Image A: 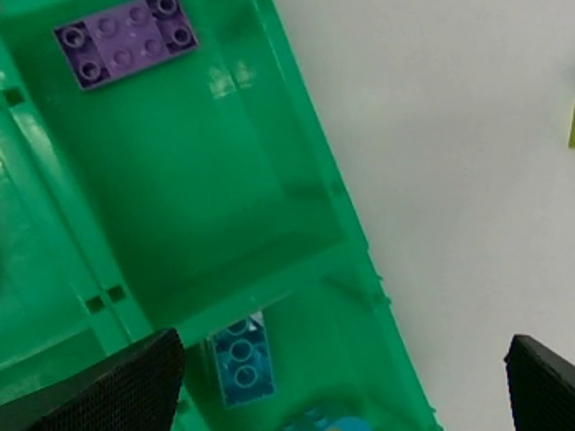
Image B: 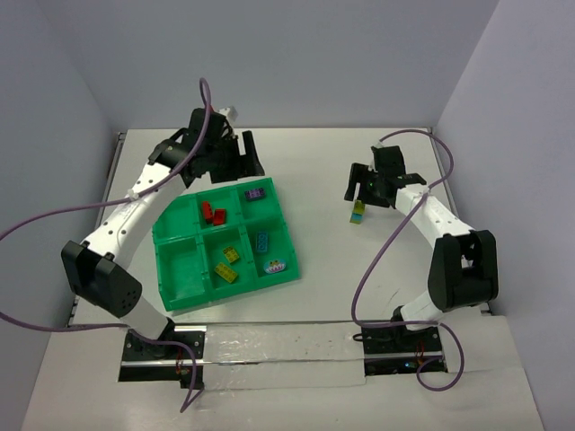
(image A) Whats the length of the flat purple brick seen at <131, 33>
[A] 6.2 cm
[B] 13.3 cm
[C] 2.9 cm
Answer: [A] 6.2 cm
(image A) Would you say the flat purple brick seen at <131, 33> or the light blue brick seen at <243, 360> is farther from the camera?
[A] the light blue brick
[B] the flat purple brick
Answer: [A] the light blue brick
